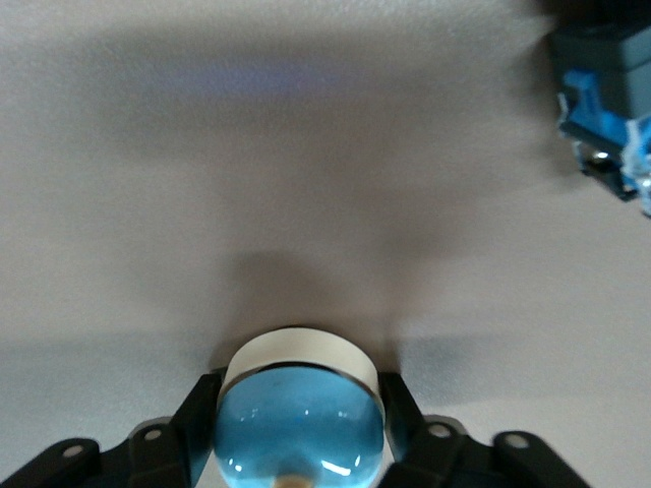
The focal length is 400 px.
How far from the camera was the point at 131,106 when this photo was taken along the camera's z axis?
10.3 cm

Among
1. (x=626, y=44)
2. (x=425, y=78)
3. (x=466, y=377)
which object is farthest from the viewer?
(x=466, y=377)

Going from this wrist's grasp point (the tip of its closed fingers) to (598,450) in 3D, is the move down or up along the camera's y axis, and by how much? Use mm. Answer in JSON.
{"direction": "down", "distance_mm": 25}

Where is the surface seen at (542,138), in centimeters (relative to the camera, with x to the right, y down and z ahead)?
(5.6, -2.8, 10.2)

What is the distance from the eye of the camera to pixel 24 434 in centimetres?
17.4

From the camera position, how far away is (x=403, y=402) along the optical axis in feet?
0.425

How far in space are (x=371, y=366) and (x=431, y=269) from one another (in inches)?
1.68

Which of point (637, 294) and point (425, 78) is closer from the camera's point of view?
point (425, 78)

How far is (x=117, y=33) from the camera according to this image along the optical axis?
95mm

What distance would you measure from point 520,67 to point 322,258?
0.073 meters

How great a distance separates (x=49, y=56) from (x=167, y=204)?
0.046 metres

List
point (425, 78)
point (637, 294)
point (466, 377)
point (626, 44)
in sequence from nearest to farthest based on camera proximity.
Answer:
point (626, 44), point (425, 78), point (637, 294), point (466, 377)

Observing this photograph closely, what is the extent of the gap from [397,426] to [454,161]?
86 millimetres

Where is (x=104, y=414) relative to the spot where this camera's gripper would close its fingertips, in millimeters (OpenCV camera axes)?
(-84, 12, 1)

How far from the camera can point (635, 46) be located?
0.212 ft

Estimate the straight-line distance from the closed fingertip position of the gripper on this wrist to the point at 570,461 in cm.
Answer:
11.8

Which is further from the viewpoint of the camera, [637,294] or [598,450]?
[598,450]

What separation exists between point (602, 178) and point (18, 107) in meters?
0.148

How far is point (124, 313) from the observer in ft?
0.451

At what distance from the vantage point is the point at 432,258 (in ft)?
0.396

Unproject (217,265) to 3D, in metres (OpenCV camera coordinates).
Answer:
(-0.035, 0.006, 0.126)

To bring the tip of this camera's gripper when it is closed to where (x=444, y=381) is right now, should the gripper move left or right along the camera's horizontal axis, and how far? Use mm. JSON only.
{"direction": "right", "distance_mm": 54}

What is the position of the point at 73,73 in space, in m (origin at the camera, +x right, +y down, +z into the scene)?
(-0.065, -0.044, 0.100)

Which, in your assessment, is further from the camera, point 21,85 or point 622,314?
point 622,314

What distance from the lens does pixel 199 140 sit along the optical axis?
0.350 ft

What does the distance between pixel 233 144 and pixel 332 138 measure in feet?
0.088

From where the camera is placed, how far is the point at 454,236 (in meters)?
0.117
